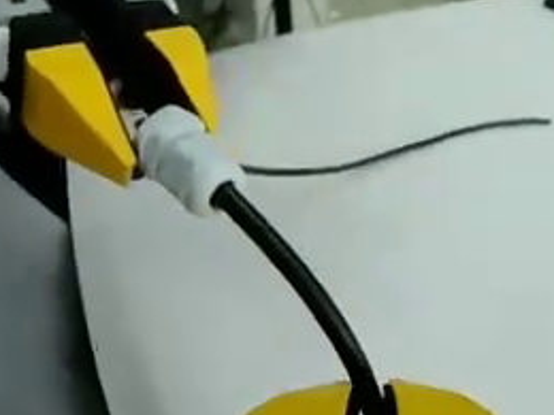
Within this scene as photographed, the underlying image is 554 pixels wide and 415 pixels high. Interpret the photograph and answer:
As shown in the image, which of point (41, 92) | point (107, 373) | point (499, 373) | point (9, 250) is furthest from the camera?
point (9, 250)

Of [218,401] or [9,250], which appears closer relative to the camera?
[218,401]

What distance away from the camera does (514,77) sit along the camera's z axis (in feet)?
1.71

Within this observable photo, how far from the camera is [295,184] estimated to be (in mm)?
402

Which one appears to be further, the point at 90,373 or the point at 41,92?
the point at 90,373

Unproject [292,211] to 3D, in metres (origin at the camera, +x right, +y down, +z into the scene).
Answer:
(0.013, 0.004, 0.377)

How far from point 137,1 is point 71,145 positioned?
6.5 centimetres

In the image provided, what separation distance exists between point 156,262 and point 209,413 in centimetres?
13.6

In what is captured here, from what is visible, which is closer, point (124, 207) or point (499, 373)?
point (499, 373)

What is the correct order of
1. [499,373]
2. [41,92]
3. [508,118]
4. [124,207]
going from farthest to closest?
1. [508,118]
2. [124,207]
3. [499,373]
4. [41,92]

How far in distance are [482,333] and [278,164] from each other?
9.49 inches

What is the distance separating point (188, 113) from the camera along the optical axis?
12.6 centimetres

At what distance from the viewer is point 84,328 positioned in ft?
1.07

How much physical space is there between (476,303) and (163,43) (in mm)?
256

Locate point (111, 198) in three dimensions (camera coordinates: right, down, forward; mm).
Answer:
(-159, -5, 412)

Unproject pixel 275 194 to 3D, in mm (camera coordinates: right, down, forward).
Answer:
(-1, -11, 395)

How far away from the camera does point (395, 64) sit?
0.57 m

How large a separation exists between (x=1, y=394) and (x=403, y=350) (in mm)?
259

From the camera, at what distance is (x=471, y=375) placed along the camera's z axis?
0.25m

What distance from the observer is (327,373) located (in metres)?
0.26

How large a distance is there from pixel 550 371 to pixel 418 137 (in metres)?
0.27

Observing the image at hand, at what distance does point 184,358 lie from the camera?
28.2cm

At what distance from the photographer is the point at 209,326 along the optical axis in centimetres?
29.9
